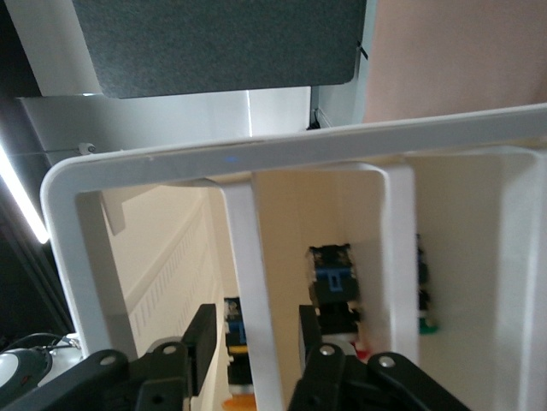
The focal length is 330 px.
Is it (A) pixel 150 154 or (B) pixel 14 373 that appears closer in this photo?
(A) pixel 150 154

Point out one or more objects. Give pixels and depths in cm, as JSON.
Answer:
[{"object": "drawer", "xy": [257, 154], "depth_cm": 12.4}, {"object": "button", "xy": [235, 334], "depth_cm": 23.2}]

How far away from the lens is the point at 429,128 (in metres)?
0.13

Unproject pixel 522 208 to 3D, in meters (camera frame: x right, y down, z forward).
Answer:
(0.117, 0.000, 0.155)

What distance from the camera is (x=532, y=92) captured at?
25.3 centimetres

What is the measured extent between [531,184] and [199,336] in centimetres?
15.8

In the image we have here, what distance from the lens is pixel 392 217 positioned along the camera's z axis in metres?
0.14

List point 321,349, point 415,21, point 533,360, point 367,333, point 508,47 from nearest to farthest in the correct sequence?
point 321,349 < point 533,360 < point 367,333 < point 508,47 < point 415,21

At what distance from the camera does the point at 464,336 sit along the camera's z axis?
222 millimetres

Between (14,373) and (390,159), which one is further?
(14,373)

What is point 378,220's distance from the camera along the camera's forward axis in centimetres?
15.9

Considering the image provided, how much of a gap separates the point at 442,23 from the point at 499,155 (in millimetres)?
267

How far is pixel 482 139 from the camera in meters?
0.13

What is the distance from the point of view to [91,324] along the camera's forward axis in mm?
130

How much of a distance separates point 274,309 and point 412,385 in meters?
0.18

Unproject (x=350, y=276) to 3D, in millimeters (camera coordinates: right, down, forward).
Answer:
(52, 46, 230)

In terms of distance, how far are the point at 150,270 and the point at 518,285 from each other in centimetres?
19.5

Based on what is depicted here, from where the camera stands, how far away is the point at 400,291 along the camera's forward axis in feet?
0.49
